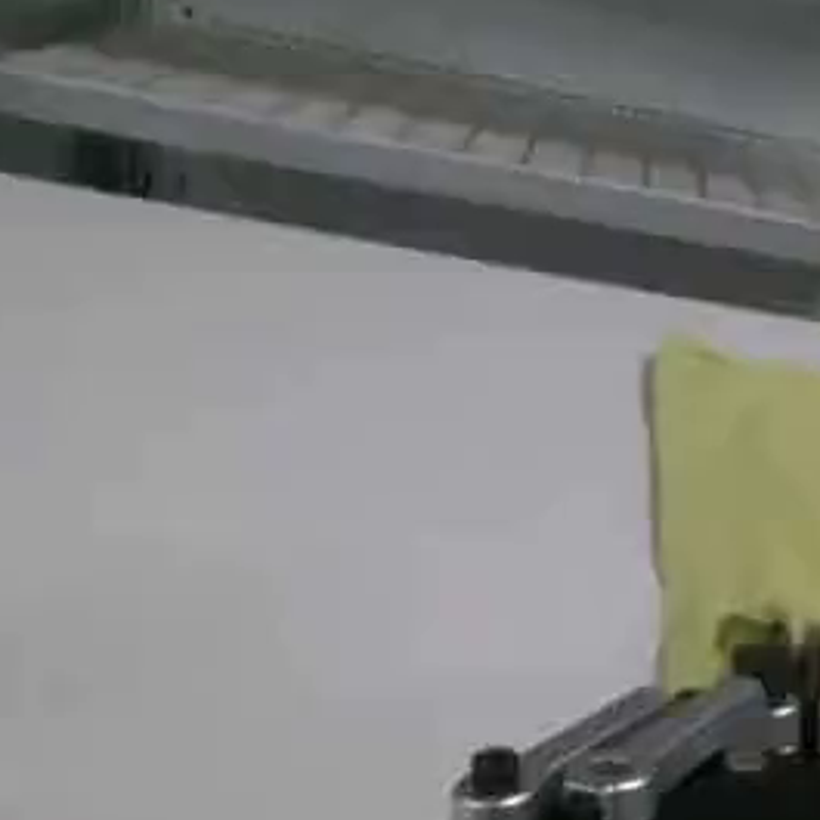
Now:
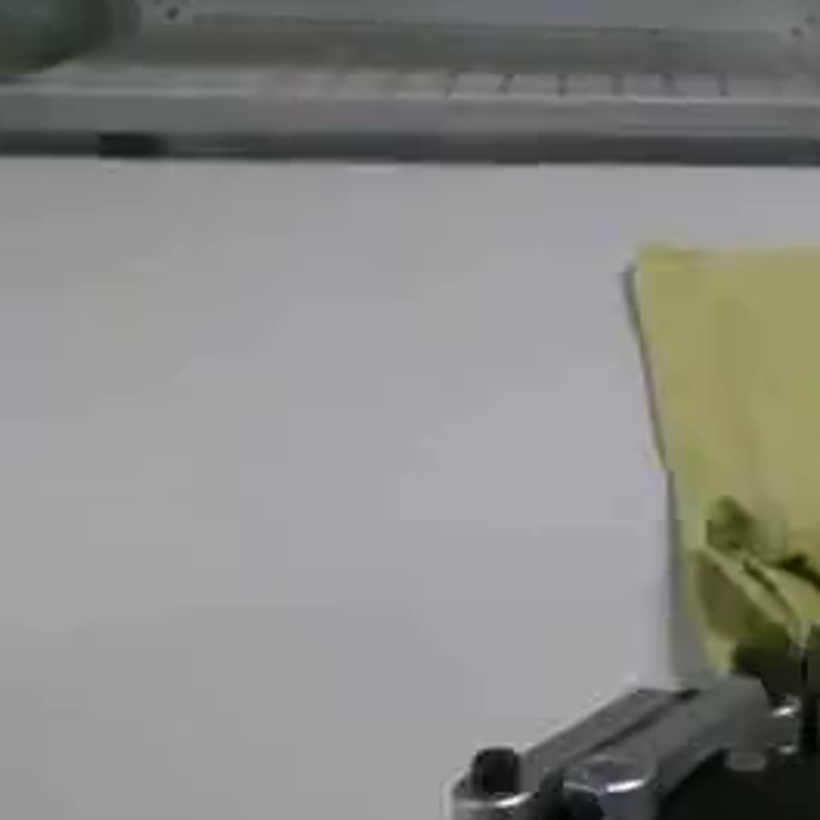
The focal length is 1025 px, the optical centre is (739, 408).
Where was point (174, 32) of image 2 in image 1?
[186, 33]
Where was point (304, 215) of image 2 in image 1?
[253, 289]
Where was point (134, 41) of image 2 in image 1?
[138, 36]
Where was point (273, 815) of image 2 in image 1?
out of view
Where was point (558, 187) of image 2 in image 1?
[568, 301]
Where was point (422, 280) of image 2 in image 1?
[377, 408]
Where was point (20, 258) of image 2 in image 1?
out of view
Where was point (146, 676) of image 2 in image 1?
out of view
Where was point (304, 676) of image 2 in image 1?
out of view
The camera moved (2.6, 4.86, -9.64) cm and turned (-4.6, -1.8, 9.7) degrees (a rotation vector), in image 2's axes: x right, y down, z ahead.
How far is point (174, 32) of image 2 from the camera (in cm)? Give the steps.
Match in image 1: (186, 33)
Lens distortion: small
With the camera's turn undone = (186, 33) rotated by (4.6, 1.8, -9.7) degrees = (149, 43)
Disparity in x = 149 - 174 = -25 px
Pixels from centre = 149 - 739 = -590 px
Depth = (focal length × move right - pixels from centre × move ahead) / disparity = (1025 × 2.6 - (-590) × (-9.64)) / (-25) = (2665 - 5687.6) / (-25) = -3022.6 / (-25) = 120.9 cm
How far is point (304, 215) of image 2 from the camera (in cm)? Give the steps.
Match in image 1: (253, 289)
Lens distortion: small
With the camera's turn undone = (253, 289) rotated by (4.6, 1.8, -9.7) degrees = (268, 288)
Disparity in y = 288 - 215 = 73 px
Pixels from centre = 288 - 408 = -120 px
Depth = (focal length × move down - pixels from centre × move ahead) / disparity = (1025 × 4.86 - (-120) × (-9.64)) / 73 = (4981.5 - 1156.8) / 73 = 3824.7 / 73 = 52.4 cm
